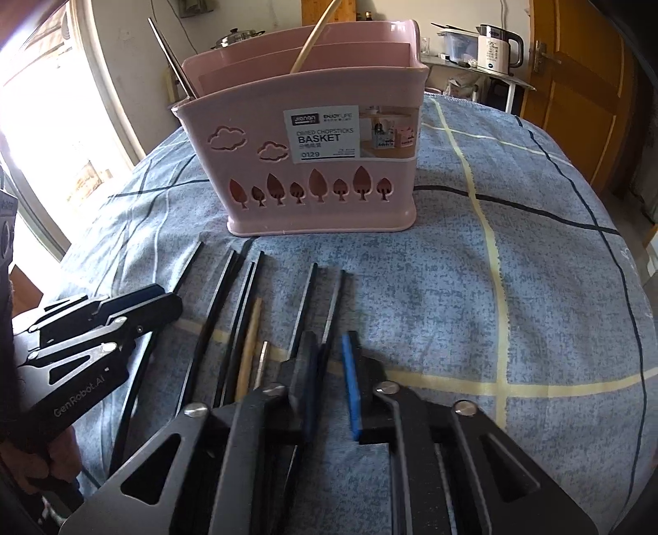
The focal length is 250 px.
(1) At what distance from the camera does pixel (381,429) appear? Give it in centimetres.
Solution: 6.5
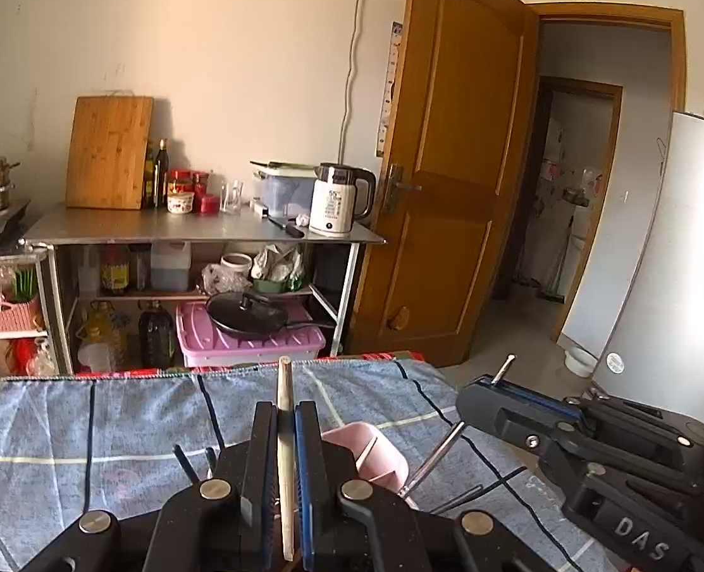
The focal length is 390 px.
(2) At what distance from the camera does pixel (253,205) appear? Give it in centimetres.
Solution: 154.0
